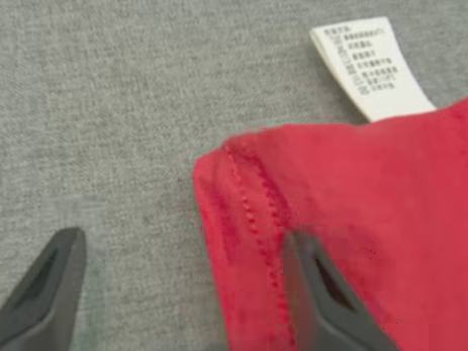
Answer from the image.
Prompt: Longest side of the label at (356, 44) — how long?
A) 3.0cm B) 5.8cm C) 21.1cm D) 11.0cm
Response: A

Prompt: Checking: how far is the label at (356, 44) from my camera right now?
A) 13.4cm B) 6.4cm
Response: A

